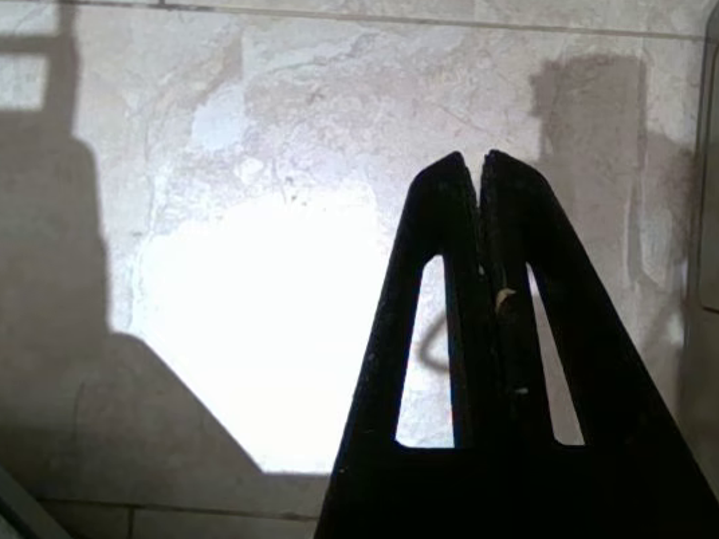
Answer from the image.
> Compute the depth of the spot at pixel column 191, row 506 in camera coordinates. In centimeters, please.
57.3 centimetres
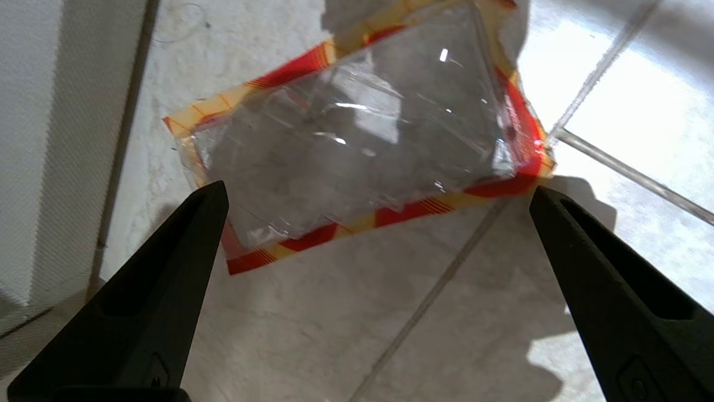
> Compute the depth of the beige cabinet panel at column 18, row 139 in camera coordinates. In centimeters, please.
13.1 centimetres
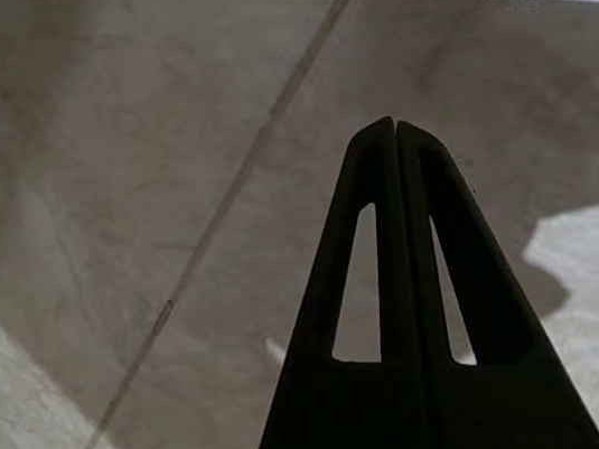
> Compute the depth of the spot at pixel column 153, row 179 in camera coordinates. In centimeters, please.
22.1 centimetres
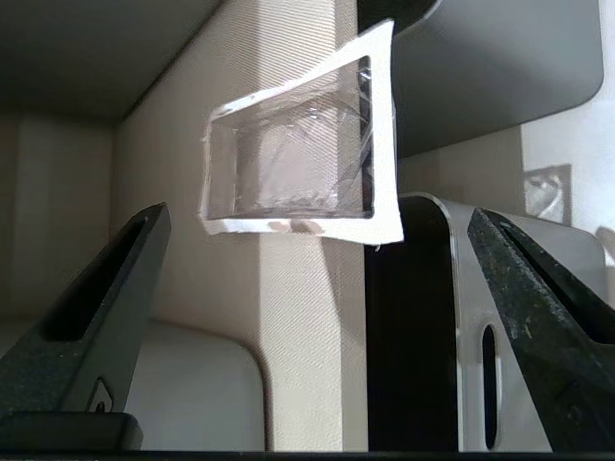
> Compute the depth of the wrapper at column 297, row 168 in camera coordinates. In centimeters, please.
22.2 centimetres
